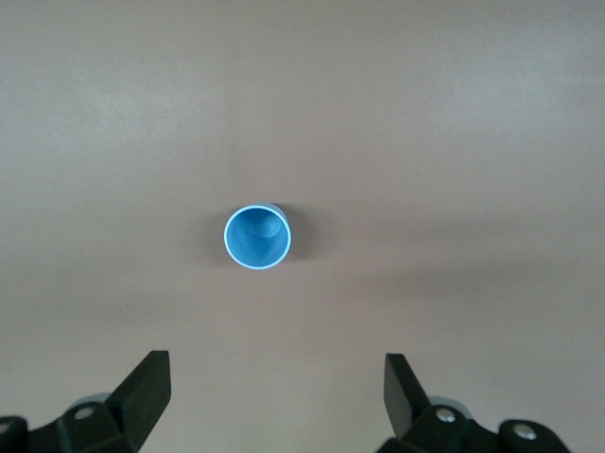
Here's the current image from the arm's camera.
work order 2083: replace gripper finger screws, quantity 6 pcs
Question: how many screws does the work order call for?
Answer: 6 pcs

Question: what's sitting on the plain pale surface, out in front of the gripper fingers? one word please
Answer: cup

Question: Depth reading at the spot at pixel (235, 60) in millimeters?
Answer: 492 millimetres

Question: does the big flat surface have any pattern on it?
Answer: no, it's plain greyish beige with just some soft shadows and faint shine.

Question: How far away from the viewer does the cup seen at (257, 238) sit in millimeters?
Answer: 539 millimetres

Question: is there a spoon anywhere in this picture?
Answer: no, there's no spoon

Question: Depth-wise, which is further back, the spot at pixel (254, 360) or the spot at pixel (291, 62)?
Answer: The spot at pixel (254, 360)

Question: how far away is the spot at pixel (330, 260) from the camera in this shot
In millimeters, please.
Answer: 552 millimetres

